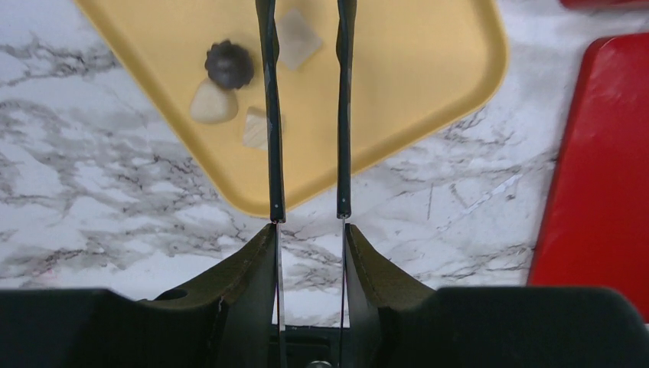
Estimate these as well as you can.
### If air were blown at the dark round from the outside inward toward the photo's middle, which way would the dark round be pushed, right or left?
right

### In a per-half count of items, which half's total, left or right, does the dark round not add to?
right

